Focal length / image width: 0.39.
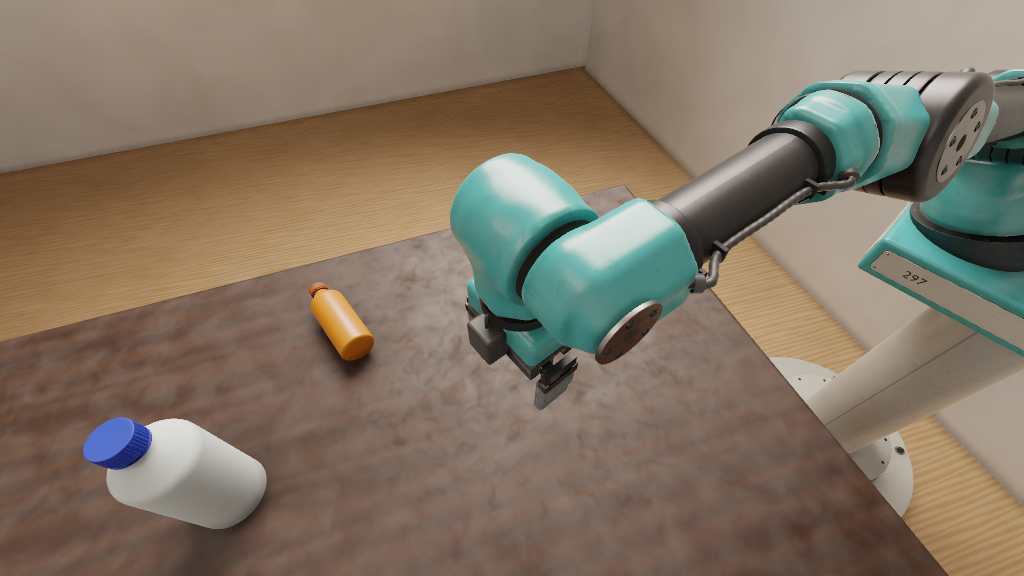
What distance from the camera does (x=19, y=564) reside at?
0.518 m

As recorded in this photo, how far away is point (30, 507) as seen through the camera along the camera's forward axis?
557mm

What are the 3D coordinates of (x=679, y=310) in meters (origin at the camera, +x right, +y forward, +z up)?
(0.296, 0.741, -0.040)

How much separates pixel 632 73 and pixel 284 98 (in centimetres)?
199.8

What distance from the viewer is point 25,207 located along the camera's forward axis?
2.047m

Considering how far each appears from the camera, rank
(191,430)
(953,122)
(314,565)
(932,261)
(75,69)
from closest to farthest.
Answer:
(953,122), (191,430), (314,565), (932,261), (75,69)

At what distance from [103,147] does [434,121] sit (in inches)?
70.65

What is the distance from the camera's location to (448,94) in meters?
2.678

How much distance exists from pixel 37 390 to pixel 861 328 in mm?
2187

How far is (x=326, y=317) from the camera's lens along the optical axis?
677 mm

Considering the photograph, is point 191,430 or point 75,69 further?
point 75,69

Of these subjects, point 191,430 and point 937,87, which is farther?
point 191,430

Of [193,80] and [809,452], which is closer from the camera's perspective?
[809,452]

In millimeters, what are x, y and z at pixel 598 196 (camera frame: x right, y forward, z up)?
(192, 931, 203)

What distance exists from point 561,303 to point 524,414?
1.420 ft

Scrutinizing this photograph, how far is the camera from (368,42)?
92.37 inches

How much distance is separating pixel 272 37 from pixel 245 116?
0.487 m

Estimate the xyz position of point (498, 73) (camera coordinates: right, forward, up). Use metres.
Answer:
(-0.088, 2.733, 1.398)

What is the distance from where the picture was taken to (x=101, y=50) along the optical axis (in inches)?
78.37

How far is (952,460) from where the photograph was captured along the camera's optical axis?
1285 mm

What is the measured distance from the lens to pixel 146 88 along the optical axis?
7.082 feet

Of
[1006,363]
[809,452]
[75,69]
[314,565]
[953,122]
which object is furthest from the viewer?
[75,69]

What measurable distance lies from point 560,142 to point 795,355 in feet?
5.048
